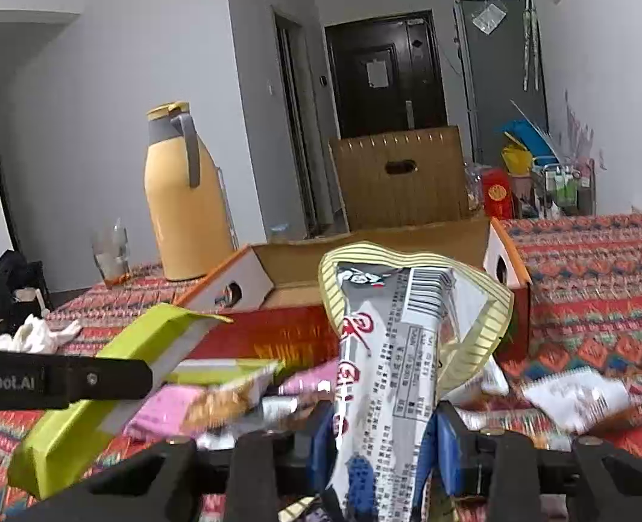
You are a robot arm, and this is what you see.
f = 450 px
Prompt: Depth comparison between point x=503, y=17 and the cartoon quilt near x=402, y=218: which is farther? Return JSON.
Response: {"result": null}

Prompt: what's the real distance point x=219, y=29 to point x=176, y=254
Measure in centimeters. Return JSON.
Response: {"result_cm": 254.2}

Prompt: Need the camera-distance difference: point x=222, y=417 minus point x=494, y=445. Measure in centimeters. Return JSON.
Response: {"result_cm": 18.8}

Prompt: At which pixel can you see a silver packet, and how far away, in centimeters? Return JSON.
Response: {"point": [395, 377], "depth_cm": 12.9}

